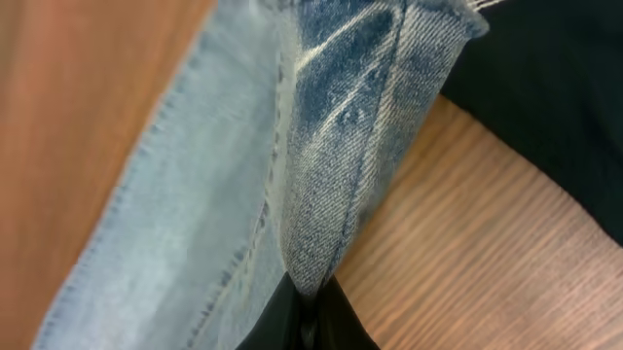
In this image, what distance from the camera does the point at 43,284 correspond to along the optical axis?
0.379 m

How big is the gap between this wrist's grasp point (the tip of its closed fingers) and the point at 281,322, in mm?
33

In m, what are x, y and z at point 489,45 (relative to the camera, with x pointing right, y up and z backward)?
(0.104, 0.074, -0.181)

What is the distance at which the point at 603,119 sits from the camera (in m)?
0.169

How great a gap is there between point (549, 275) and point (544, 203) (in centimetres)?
4.7

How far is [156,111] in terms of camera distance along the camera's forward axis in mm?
273

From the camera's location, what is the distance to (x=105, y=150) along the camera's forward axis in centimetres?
30.2

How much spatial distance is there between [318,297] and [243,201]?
19.1cm

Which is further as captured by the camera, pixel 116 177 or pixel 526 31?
pixel 116 177

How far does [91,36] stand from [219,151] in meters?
0.163

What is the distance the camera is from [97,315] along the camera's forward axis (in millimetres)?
350

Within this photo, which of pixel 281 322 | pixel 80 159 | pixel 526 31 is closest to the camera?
pixel 281 322

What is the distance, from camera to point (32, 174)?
34.6cm

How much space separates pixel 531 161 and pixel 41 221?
475 mm

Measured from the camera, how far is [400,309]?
0.763 feet

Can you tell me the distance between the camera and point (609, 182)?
175mm

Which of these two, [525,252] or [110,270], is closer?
[525,252]

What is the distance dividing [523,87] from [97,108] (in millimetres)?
343

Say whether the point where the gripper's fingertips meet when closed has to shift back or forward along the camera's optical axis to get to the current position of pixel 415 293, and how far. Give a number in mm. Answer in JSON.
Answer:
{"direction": "forward", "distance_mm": 132}

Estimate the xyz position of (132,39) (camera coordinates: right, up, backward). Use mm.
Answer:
(-150, 115, -268)

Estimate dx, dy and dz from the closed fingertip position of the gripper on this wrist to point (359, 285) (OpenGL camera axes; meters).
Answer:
(0.039, -0.050, -0.145)

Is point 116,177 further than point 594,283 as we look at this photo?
Yes

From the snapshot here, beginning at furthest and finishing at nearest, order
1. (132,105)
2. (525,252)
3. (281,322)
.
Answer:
(132,105)
(525,252)
(281,322)

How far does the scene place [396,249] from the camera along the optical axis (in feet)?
0.739

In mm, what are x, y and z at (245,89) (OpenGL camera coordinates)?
(-48, 64, -241)

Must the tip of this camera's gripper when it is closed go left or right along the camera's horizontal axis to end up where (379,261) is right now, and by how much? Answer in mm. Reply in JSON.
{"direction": "right", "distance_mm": 52}

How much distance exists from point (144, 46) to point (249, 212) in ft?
0.547
